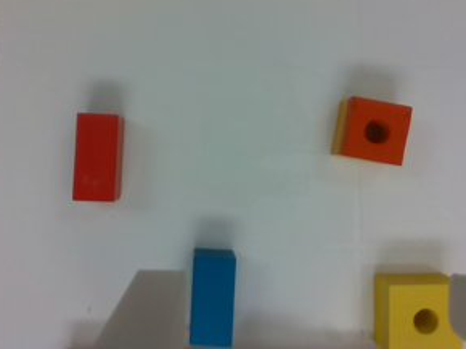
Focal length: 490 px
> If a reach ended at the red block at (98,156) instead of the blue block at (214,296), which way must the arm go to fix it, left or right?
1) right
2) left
1
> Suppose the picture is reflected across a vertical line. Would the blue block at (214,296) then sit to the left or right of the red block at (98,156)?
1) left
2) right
1
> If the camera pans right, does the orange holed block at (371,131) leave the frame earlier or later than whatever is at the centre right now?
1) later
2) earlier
1
